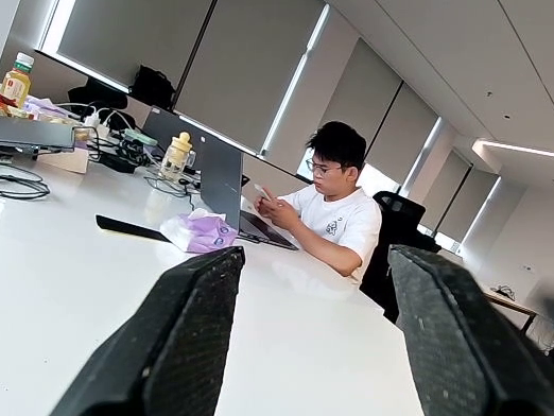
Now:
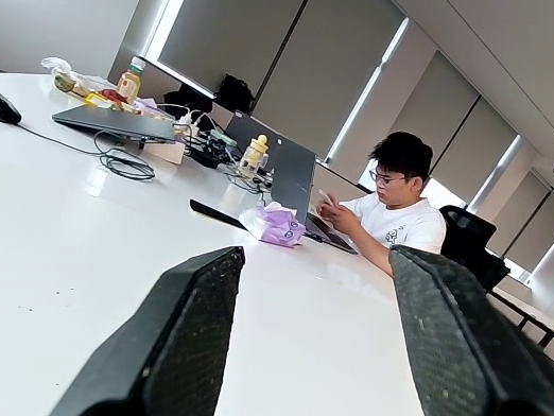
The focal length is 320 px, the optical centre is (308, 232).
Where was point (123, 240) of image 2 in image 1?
[0, 281]
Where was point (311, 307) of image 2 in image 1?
[246, 320]
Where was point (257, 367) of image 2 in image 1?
hidden
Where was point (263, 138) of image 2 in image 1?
[185, 136]
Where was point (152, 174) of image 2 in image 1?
[46, 190]
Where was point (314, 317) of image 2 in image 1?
[249, 332]
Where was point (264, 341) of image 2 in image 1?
hidden
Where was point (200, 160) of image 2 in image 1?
[112, 166]
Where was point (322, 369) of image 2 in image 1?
[256, 393]
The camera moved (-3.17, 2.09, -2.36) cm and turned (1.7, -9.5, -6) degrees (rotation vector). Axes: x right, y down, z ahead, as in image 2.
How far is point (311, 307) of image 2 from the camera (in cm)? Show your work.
Same point in image 1: (246, 320)
Lens distortion: small
Without the rotation = (246, 320) rotated by (-1.7, 9.5, 6) degrees = (290, 324)
Parallax in x = 290 − 311 = -21 px
Pixels from centre = 290 − 308 = -18 px
Depth = (focal length × move right − pixels from centre × move ahead) / parallax = (320 × (-3.17) − (-18) × (-2.36)) / (-21) = (-1014.4 − 42.48) / (-21) = -1056.88 / (-21) = 50.3 cm
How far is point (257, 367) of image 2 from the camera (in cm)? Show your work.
Same point in image 1: hidden, so can't triangulate
Depth by eye ≈ 31.2 cm
